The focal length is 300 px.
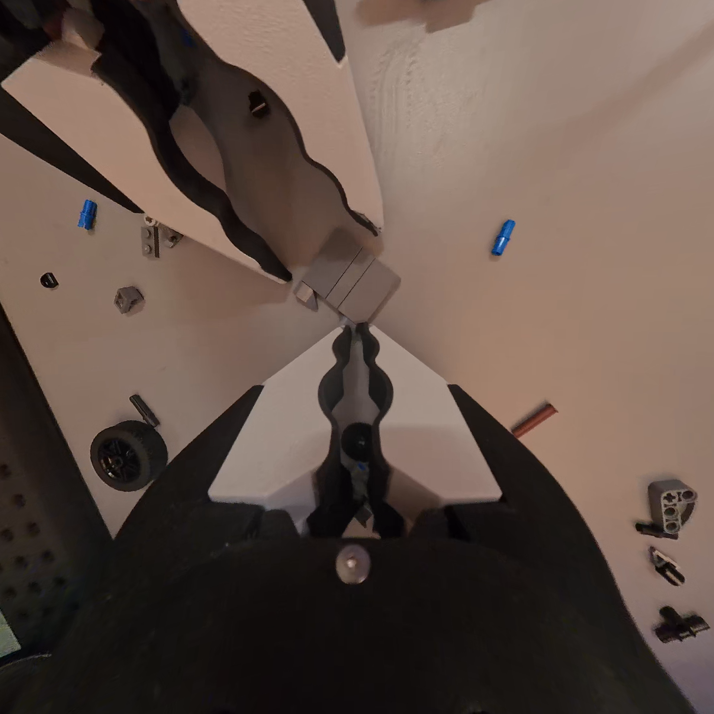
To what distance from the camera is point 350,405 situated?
0.17 metres

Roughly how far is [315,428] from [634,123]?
180 millimetres

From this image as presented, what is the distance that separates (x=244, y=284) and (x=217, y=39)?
0.340 ft

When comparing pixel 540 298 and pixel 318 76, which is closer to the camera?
pixel 318 76

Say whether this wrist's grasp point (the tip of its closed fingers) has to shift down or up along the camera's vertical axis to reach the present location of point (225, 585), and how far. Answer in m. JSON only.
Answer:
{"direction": "down", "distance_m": 0.050}

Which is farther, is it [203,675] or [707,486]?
[707,486]

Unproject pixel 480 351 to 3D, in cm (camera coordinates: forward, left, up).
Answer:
(15.4, -6.3, 0.3)

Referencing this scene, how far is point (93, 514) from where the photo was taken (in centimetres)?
21.0

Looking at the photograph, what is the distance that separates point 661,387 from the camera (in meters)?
0.14

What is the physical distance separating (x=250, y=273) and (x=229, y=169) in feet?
0.17

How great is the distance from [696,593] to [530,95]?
26.2 cm

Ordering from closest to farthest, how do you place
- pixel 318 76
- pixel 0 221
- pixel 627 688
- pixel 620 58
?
pixel 627 688, pixel 318 76, pixel 620 58, pixel 0 221

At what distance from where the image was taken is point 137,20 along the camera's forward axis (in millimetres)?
107

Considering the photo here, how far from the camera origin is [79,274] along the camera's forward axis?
0.594 feet

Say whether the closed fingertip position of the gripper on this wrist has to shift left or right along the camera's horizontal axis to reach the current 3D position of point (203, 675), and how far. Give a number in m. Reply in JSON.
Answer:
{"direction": "left", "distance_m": 0.020}

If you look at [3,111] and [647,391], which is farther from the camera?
[647,391]

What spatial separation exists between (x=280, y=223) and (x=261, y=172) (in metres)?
0.03

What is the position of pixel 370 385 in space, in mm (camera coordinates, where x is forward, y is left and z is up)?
(111, -5, -10)

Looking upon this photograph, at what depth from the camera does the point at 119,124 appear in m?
0.09

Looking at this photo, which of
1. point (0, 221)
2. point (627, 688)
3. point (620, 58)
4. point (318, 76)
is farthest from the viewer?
point (0, 221)

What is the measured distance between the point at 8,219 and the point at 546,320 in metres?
0.31

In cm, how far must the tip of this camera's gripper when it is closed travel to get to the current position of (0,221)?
22.9

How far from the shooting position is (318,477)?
6.9 centimetres

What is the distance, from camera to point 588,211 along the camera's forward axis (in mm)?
135

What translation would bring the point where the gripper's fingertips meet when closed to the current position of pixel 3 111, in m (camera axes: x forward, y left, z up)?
(-0.071, 0.096, 0.052)

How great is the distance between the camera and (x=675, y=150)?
0.13 metres

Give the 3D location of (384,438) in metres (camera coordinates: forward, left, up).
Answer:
(0.077, -0.007, -0.021)
